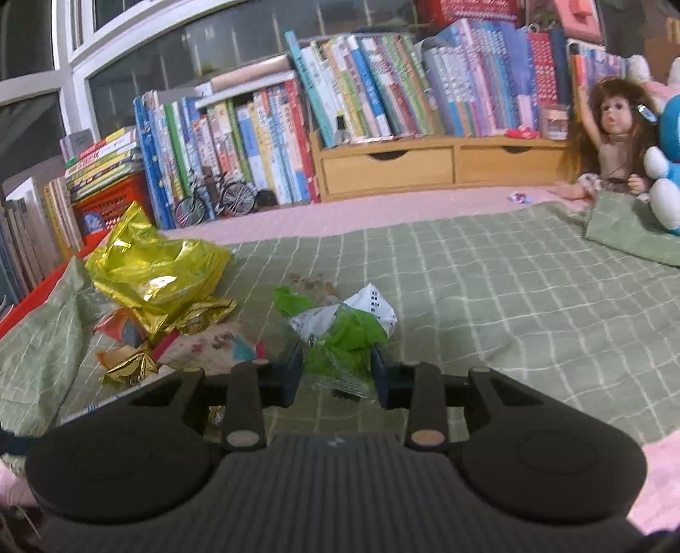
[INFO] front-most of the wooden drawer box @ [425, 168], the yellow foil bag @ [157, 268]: yellow foil bag
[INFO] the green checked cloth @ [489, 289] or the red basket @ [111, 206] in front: green checked cloth
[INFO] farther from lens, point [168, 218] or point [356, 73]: point [168, 218]
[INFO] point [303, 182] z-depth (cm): 58.7
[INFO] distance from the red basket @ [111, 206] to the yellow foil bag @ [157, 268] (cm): 43.5
